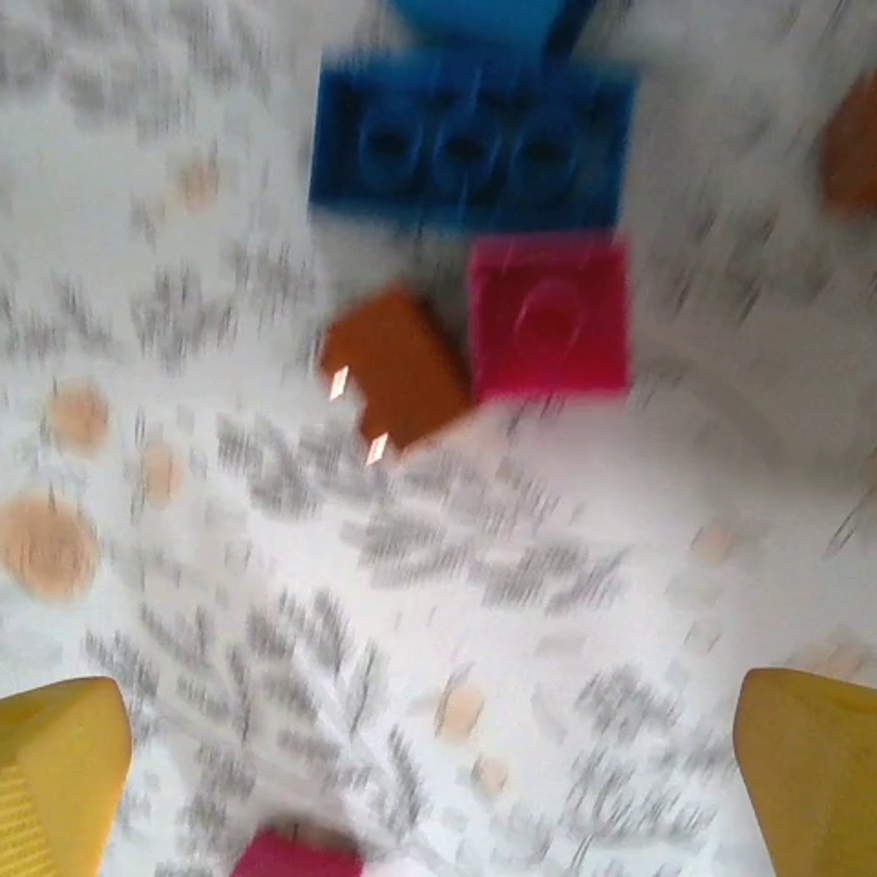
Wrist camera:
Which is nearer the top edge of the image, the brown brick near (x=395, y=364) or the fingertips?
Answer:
The brown brick near (x=395, y=364)
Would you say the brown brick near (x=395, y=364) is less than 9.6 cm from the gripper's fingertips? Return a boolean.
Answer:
True
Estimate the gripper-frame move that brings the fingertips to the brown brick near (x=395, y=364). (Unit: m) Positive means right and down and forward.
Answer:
[-0.006, -0.025, 0.065]
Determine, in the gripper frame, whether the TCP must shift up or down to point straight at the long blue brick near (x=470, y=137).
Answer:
up
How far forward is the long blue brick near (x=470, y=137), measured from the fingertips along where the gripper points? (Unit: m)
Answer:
0.088
